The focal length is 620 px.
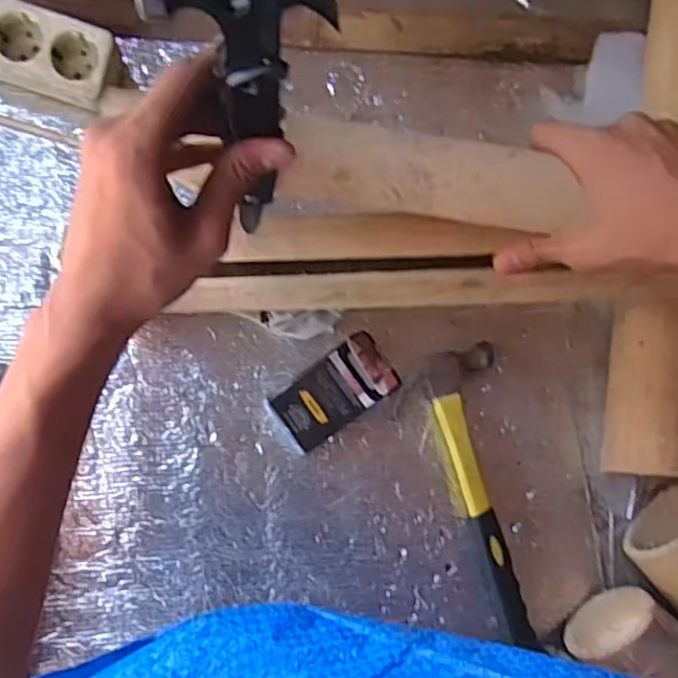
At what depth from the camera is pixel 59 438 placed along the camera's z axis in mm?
285

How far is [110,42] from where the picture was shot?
500 millimetres

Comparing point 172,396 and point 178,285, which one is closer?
point 178,285

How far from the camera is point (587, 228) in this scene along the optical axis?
0.39m

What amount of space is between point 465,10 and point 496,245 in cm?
29.3

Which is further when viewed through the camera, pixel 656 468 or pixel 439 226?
pixel 656 468

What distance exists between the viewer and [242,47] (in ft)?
0.85

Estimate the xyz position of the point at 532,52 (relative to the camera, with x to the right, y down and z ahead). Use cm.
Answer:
(17.5, -26.1, 61.2)

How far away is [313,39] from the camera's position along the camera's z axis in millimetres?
573

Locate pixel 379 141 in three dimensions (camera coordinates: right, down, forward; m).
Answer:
(0.023, -0.120, 0.397)

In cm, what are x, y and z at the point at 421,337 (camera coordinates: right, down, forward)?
(6.9, 0.0, 55.0)

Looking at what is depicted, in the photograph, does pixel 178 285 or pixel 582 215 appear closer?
pixel 178 285

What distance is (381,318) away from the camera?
0.54 metres

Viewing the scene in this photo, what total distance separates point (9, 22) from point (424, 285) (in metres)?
0.39

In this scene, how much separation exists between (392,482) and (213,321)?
0.20 m

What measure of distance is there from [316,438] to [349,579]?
114mm

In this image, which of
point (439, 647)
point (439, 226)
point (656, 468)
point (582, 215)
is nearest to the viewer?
point (439, 647)

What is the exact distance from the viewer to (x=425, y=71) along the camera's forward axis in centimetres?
60.0

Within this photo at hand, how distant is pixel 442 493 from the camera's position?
519mm

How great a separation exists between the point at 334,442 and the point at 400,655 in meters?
0.29

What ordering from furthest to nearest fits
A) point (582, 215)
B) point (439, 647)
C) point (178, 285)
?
point (582, 215) → point (178, 285) → point (439, 647)

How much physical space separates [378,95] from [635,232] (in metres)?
0.31

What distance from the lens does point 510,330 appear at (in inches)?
22.15
